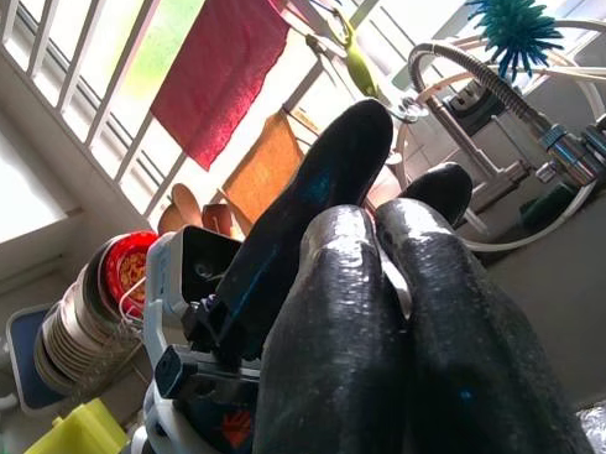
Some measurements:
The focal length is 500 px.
### Between the surface at (x=202, y=234) and the surface at (x=83, y=147), what's closest to the camera?
surface at (x=202, y=234)

### Tell me which of the surface at (x=452, y=57) and the surface at (x=64, y=193) is more distant from the lens.
surface at (x=64, y=193)

### How far apart, point to point, are the surface at (x=452, y=57) and the surface at (x=400, y=356) (cm)? Leave out the unit.
43.3

### Which is at less depth: the surface at (x=24, y=415) or the surface at (x=400, y=356)?
surface at (x=400, y=356)

### Let me know the depth of the surface at (x=277, y=243). I need it in cm. Leave out the unit.
15.2

### Distance between the surface at (x=83, y=147) and the surface at (x=202, y=234) please
I need it in cm. Leave out the unit.
92.3

